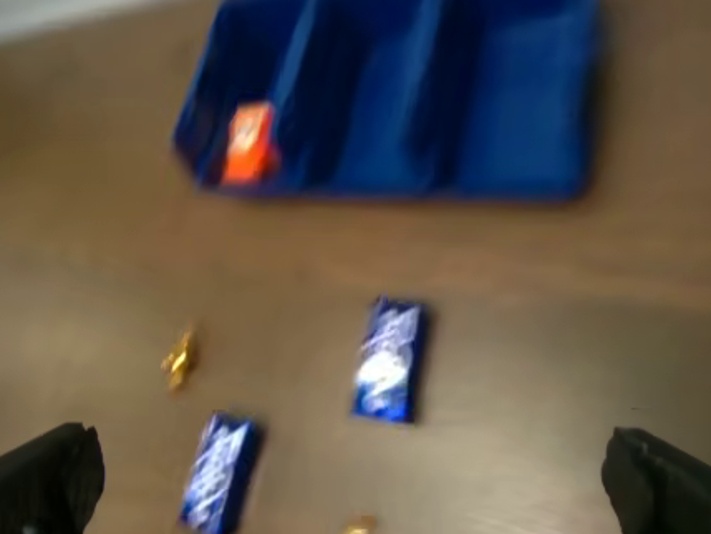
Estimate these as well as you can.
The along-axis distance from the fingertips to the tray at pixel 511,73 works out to 33.9 centimeters.
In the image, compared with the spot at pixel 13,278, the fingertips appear lower.
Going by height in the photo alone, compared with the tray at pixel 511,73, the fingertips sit lower.
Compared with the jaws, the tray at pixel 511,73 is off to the right.
